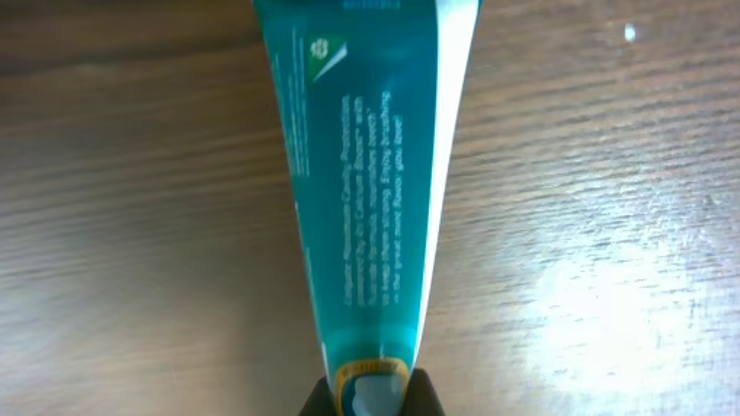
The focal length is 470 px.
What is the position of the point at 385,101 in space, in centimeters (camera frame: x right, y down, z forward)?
(0.2, -1.6, 7.2)

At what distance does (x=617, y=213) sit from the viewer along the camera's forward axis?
0.103 meters

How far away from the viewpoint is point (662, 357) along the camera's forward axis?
11.6 centimetres

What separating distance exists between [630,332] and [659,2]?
72mm

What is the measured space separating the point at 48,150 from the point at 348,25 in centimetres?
7.1

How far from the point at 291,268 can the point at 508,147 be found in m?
0.054

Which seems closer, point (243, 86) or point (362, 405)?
point (362, 405)

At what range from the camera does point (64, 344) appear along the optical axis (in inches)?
4.51

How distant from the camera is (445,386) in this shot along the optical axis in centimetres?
11.9

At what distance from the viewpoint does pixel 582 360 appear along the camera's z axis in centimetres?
11.7

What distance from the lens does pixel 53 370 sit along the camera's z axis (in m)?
0.117

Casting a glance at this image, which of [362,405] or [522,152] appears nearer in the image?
[362,405]

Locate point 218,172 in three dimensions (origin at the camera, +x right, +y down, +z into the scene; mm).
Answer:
(-32, -7, 99)

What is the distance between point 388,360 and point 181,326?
0.063 metres

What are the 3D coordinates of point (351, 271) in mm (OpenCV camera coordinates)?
(-3, 10, 73)

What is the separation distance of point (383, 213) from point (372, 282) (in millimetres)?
11

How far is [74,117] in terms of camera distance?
94 mm

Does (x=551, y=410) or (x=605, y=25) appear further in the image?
(x=551, y=410)

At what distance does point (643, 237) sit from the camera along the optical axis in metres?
0.105

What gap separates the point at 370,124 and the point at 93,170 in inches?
2.54

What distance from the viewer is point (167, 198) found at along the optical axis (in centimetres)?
10.1

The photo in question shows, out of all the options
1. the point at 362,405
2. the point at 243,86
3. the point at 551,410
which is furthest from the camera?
the point at 551,410

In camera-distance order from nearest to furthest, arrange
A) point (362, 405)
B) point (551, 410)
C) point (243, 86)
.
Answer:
point (362, 405) → point (243, 86) → point (551, 410)
